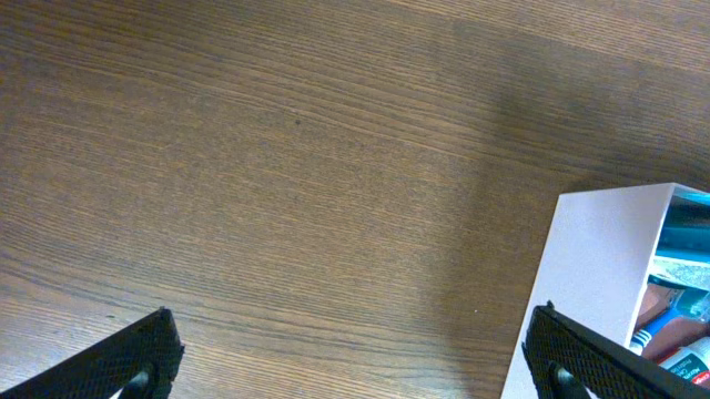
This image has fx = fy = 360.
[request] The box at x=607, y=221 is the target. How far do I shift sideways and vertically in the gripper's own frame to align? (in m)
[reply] Right: 0.15 metres, down: 0.03 metres
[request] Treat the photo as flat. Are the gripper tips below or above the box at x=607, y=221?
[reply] Below
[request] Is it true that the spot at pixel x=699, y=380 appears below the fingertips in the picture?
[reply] Yes
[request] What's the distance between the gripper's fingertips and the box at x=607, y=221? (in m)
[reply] About 0.19 metres
